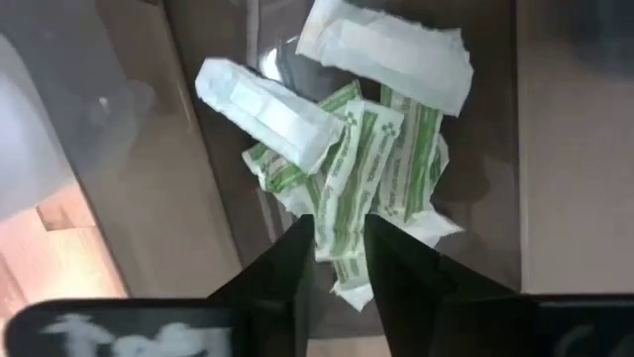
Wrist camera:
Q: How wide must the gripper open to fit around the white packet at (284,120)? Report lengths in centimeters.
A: 2 cm.
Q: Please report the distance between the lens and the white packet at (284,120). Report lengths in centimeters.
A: 11 cm.
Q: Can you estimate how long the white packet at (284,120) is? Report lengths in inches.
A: 2 in.
